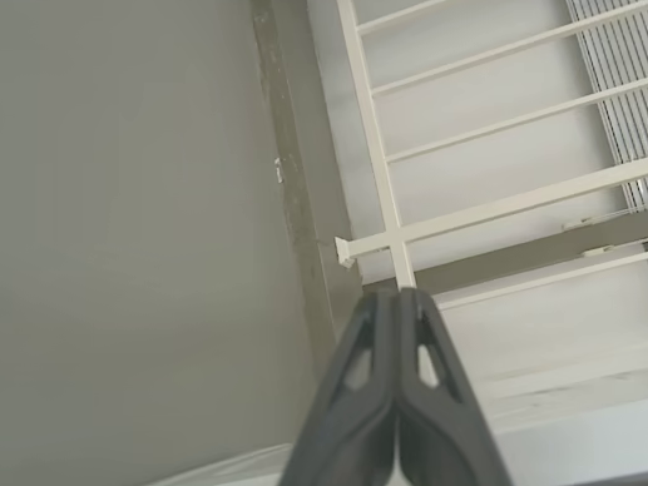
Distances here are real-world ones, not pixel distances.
point-to-point distance pixel <641, 450>–pixel <6, 482>: 60.2 cm
est. distance pixel <28, 283> to pixel <563, 474>: 60.4 cm
camera-to-pixel <6, 482> distance: 67.0 cm
far object pixel <641, 450> vs pixel <28, 283>: pixel <28, 283>
pixel <104, 102> distance from lens: 93.0 cm
